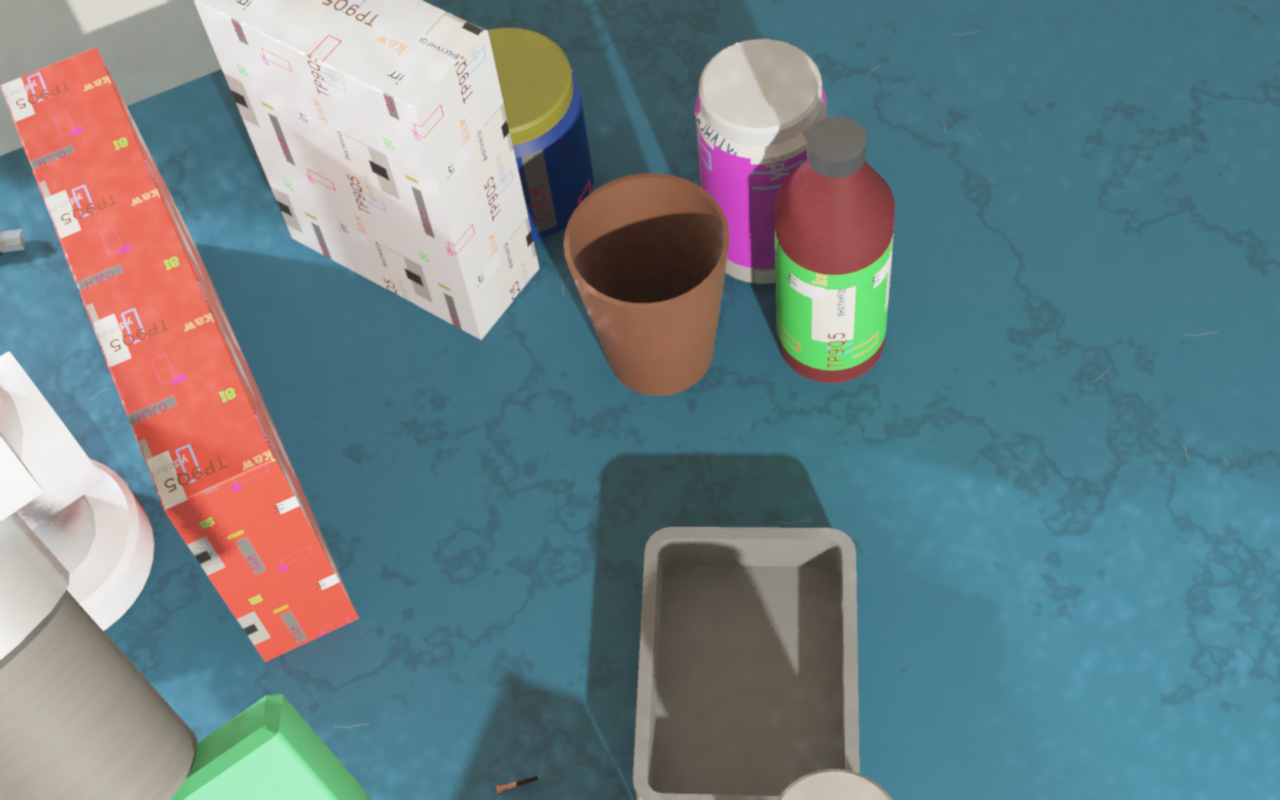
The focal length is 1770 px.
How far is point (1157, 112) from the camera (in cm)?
112.8
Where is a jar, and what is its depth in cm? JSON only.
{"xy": [755, 141], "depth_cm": 96.5}
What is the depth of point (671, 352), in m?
1.00
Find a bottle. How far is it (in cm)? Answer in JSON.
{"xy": [833, 257], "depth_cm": 93.4}
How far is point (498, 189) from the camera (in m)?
1.01
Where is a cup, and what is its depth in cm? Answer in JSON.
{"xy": [651, 263], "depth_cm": 104.5}
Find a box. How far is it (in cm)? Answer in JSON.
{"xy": [176, 359], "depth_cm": 86.4}
